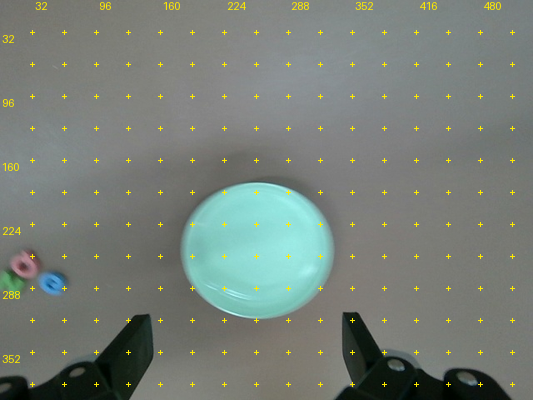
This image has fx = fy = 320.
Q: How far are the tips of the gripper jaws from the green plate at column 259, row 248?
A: 29.4 centimetres
